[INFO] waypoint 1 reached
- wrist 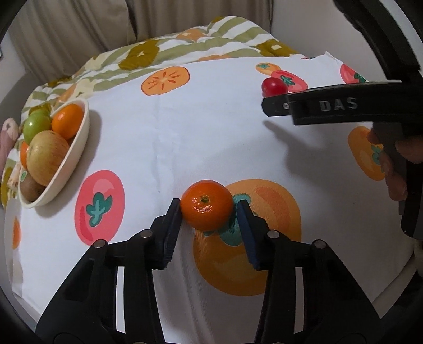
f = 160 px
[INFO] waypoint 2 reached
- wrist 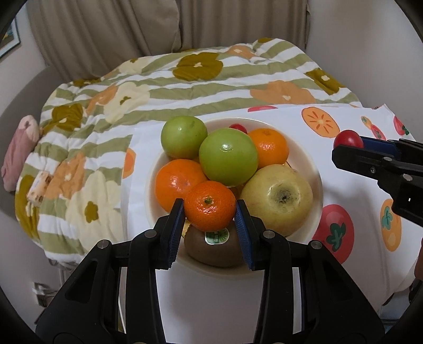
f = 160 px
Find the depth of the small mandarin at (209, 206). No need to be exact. 102 millimeters.
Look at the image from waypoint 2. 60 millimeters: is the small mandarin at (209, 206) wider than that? No.
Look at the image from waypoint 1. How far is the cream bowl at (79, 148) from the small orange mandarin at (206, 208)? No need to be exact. 169 millimeters.
